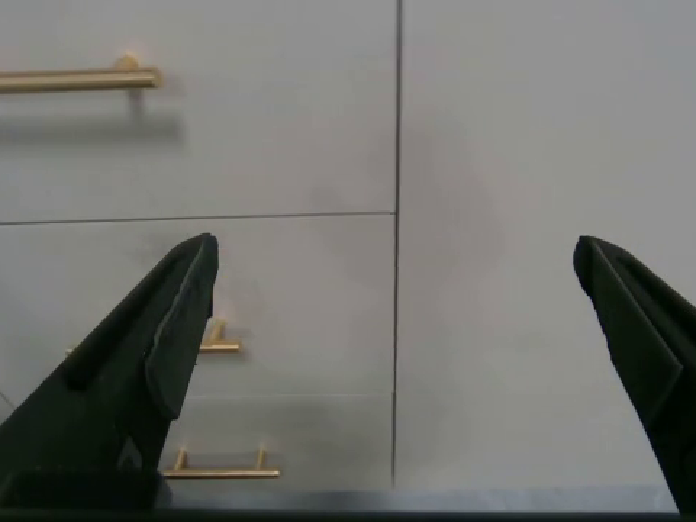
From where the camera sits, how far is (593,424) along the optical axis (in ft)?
1.822

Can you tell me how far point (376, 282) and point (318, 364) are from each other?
124 millimetres

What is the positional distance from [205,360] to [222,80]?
0.277 m

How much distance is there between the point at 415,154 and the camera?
12.05 inches

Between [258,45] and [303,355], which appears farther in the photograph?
[303,355]

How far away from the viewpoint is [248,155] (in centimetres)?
30.7

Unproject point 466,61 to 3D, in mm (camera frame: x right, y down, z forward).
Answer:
(67, -113, 265)

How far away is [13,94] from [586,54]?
329mm

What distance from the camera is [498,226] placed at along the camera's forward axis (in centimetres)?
34.7

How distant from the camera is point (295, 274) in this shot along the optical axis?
37.8 cm

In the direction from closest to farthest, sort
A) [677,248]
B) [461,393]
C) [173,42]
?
[173,42], [677,248], [461,393]

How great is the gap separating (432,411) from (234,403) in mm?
217

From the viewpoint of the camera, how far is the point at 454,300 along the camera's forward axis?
0.402 metres

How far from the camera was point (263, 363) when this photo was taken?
0.459 m

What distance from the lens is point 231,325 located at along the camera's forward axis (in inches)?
16.59

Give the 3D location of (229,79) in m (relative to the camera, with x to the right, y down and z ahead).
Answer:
(-0.067, -0.104, 0.273)

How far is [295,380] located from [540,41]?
0.366m

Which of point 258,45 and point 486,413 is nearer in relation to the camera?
point 258,45

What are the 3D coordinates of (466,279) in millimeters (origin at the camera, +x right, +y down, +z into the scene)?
(97, 15, 384)

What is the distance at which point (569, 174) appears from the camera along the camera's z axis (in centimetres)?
31.7

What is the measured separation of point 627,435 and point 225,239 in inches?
21.52

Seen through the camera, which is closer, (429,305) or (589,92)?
(589,92)

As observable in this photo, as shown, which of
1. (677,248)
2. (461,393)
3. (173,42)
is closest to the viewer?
(173,42)
